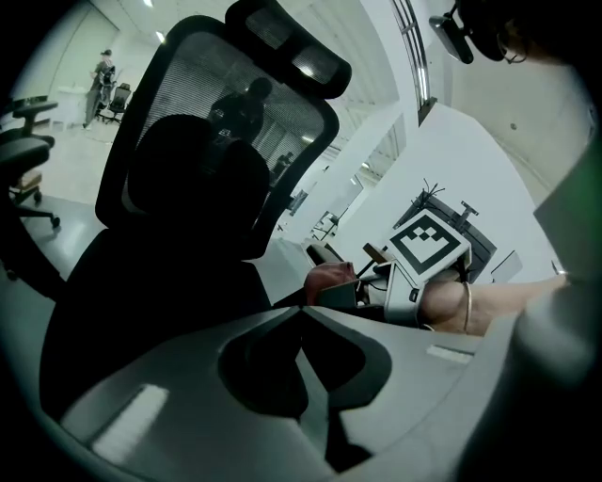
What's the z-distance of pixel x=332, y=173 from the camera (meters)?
Roughly 1.60 m
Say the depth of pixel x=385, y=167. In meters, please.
Roughly 3.49 m
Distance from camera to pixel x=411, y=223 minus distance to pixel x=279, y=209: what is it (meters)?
Roughly -0.27 m
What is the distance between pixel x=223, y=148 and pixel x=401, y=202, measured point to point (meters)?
Roughly 2.30 m
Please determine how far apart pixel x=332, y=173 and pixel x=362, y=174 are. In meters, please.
Roughly 3.50 m
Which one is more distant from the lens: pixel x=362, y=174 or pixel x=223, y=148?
Pixel x=362, y=174
